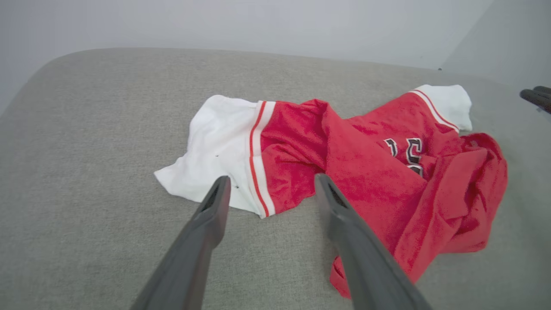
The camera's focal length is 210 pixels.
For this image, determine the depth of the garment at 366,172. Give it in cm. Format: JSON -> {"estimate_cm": 21.3}
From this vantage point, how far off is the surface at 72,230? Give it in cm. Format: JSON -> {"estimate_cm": 18.4}
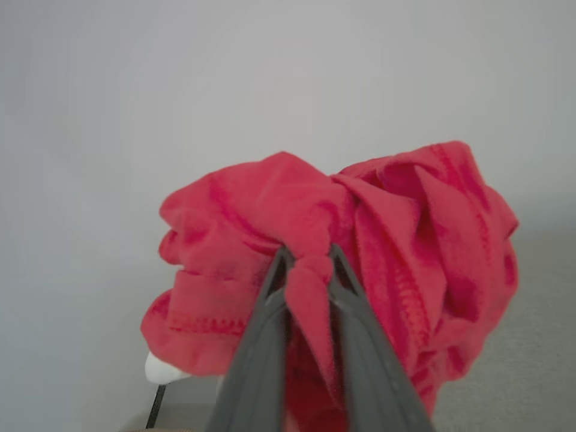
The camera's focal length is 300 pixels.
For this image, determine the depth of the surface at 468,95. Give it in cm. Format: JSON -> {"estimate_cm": 37.7}
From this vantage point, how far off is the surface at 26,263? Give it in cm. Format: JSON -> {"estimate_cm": 50.2}
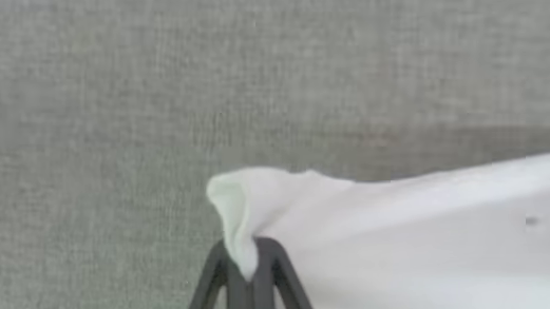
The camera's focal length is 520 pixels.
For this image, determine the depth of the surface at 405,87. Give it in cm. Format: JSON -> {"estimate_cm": 16.7}
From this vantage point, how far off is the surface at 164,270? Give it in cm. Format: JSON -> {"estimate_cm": 16.7}
